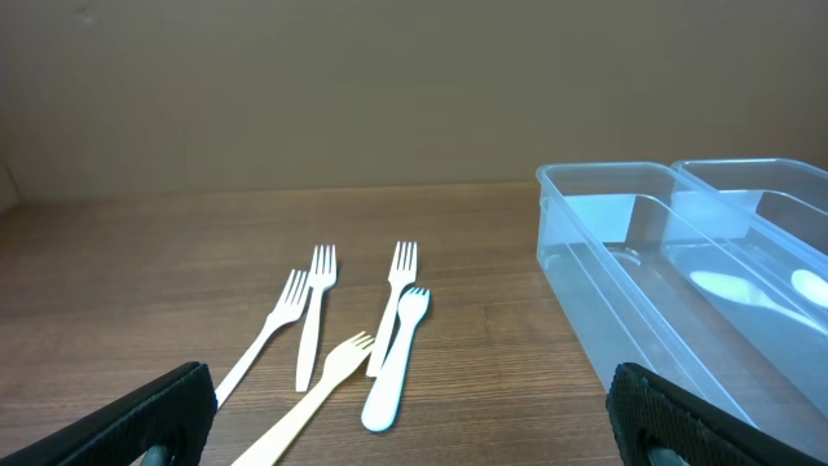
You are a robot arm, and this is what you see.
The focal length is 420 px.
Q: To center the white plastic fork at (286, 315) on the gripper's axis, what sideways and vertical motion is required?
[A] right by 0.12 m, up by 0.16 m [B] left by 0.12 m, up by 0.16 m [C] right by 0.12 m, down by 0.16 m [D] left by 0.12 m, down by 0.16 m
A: [D] left by 0.12 m, down by 0.16 m
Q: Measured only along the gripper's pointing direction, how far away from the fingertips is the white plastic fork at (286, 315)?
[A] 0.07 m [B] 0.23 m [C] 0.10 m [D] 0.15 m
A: [B] 0.23 m
